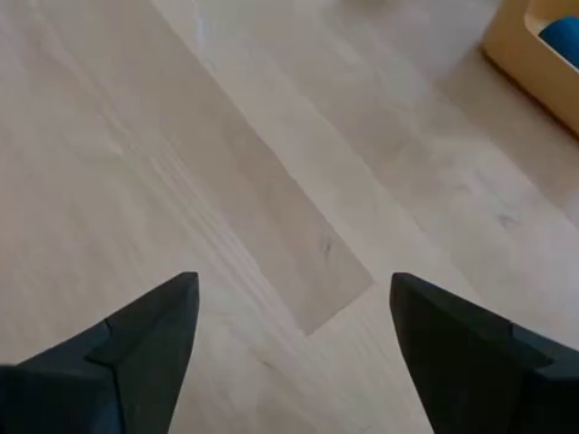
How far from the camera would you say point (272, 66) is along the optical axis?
0.261 m

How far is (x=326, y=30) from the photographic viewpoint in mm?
290

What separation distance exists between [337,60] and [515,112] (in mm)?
136

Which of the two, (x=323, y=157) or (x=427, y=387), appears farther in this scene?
(x=323, y=157)

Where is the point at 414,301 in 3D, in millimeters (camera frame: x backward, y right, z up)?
(-94, 29, -20)

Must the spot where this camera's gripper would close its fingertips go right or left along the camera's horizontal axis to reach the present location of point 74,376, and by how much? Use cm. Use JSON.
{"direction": "left", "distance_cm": 2.9}

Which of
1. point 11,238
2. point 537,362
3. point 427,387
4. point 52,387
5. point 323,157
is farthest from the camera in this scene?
point 323,157

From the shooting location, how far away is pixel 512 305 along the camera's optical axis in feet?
0.721

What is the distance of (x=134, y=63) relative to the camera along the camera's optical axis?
235mm

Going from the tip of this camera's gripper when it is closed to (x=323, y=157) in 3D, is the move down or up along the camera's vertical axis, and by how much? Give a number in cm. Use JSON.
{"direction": "up", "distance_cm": 5.4}

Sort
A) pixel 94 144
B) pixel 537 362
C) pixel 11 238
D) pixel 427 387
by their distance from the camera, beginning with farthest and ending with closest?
pixel 94 144
pixel 11 238
pixel 427 387
pixel 537 362

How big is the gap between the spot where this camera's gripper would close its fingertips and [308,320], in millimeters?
85

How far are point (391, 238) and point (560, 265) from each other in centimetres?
10.5

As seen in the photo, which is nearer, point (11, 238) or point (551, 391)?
point (551, 391)

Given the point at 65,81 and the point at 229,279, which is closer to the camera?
the point at 229,279

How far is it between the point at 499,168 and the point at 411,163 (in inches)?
2.48

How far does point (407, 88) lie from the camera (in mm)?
281

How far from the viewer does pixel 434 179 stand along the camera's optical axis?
0.249m

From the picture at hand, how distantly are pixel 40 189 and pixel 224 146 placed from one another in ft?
0.322

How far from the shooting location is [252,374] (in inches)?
6.75

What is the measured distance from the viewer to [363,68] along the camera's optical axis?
0.281 metres

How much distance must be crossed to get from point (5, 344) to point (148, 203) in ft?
0.285

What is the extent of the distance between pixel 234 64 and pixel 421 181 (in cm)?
14.0

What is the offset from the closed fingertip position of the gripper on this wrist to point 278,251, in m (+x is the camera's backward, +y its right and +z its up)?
(-0.092, -0.008, 0.001)

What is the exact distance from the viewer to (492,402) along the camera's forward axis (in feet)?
0.229

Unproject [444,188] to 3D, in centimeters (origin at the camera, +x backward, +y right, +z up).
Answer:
(-24.7, 9.4, 1.7)

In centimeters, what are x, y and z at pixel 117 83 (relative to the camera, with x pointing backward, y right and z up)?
(-22.5, -10.2, 7.9)
